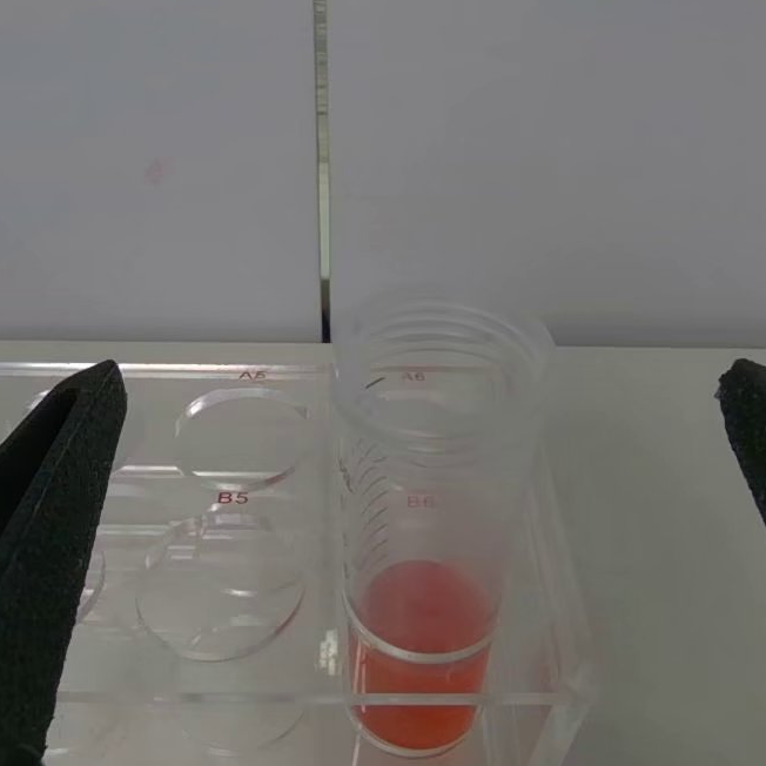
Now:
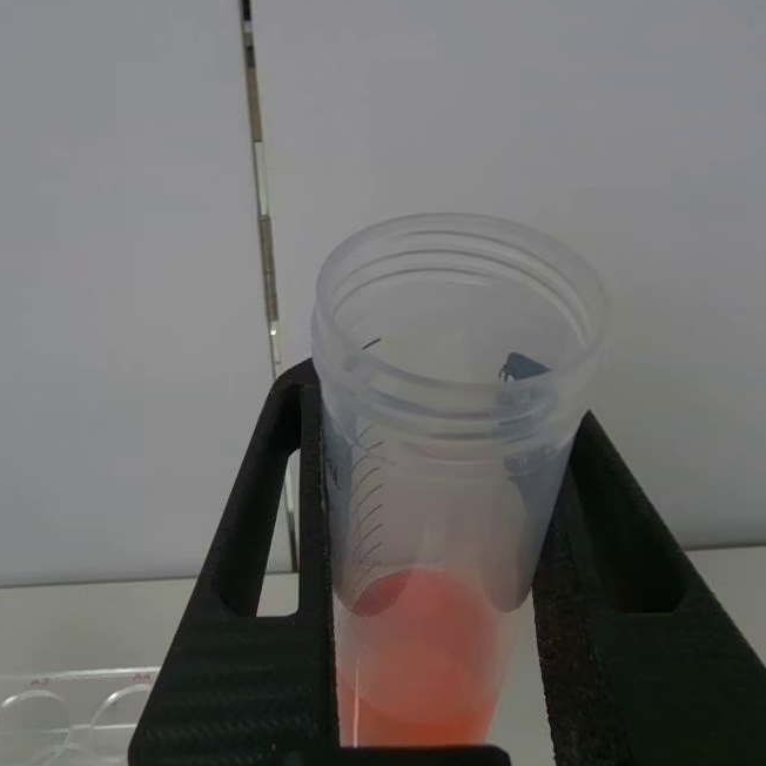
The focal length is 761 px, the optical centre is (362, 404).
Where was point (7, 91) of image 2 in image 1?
out of view
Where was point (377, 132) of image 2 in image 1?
out of view
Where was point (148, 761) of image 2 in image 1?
on the gripper
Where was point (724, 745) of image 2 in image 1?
on the gripper
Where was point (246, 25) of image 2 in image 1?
out of view
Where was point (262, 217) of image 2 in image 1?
out of view
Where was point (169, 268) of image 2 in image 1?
out of view
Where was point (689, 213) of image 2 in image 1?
out of view
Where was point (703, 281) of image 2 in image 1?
out of view
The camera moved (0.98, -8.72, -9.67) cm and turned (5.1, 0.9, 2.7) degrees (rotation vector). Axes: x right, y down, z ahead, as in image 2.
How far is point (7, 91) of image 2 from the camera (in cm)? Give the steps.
Match in image 1: out of view, so can't triangulate
Depth by eye: about 24.6 cm
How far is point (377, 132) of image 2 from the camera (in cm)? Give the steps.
Match in image 1: out of view, so can't triangulate
Depth by eye: about 26.5 cm
